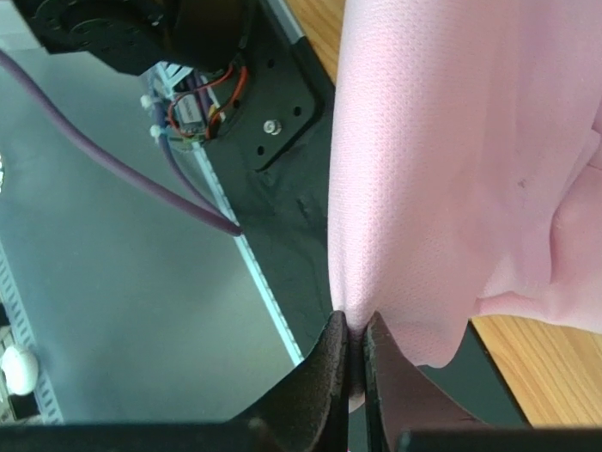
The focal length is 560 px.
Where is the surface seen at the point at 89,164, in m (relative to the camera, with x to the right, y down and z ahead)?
(-0.194, -0.057, 0.542)

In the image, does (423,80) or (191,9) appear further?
(191,9)

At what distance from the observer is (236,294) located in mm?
414

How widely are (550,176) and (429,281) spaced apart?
12.2 cm

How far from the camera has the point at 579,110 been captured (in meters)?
0.23

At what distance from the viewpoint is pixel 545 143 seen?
236mm

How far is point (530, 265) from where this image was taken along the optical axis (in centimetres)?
24.8

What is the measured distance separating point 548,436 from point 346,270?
0.358ft

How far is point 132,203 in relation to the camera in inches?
19.62

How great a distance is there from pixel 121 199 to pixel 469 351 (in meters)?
0.34

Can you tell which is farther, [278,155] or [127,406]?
[127,406]

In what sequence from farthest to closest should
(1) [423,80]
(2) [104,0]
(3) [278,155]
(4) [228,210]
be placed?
(4) [228,210]
(3) [278,155]
(2) [104,0]
(1) [423,80]

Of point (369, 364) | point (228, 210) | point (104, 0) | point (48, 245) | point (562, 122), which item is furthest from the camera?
point (48, 245)

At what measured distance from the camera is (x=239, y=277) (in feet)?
1.35

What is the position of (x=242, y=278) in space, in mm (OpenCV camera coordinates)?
(-41, 39, 409)

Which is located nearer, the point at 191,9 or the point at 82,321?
the point at 191,9

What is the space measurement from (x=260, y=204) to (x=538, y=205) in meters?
0.20

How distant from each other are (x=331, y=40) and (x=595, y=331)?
0.23 meters

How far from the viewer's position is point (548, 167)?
0.783 ft

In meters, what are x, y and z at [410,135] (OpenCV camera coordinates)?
(0.028, -0.023, 0.140)

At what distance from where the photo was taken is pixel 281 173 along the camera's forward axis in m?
0.38

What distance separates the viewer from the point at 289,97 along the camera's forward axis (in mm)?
361

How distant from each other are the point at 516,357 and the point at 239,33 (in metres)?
0.26
